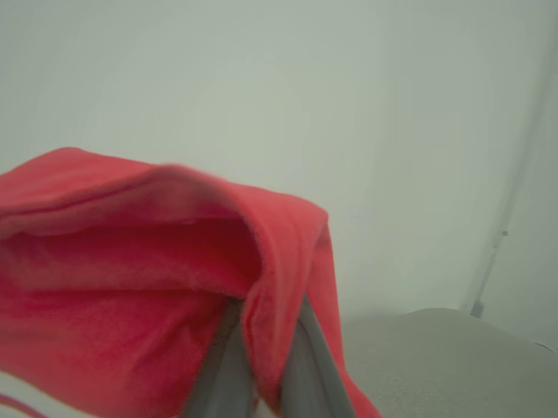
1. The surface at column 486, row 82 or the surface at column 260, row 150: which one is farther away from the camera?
the surface at column 486, row 82
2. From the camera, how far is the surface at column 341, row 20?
about 50.0 centimetres
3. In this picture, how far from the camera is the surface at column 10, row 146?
about 34.4 centimetres
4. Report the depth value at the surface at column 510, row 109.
about 75.0 centimetres
